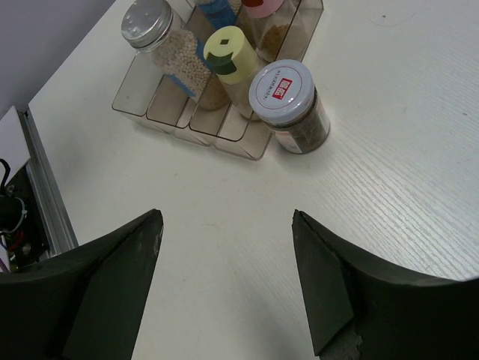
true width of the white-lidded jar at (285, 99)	55 mm
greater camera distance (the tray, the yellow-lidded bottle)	The tray
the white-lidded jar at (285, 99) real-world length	103 mm
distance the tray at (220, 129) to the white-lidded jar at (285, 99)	156 mm
